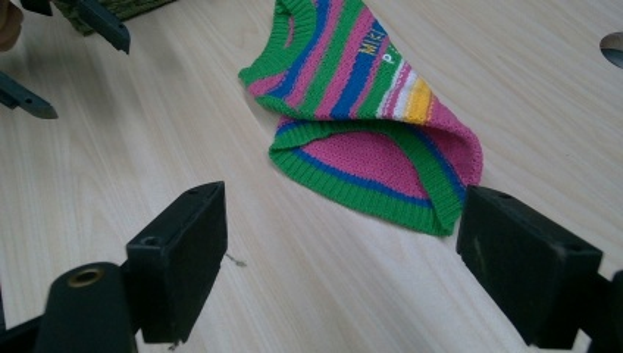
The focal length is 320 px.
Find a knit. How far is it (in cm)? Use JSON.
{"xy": [372, 144], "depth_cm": 24.3}
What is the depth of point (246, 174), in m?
0.244
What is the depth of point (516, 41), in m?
0.288
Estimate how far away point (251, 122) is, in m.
0.266
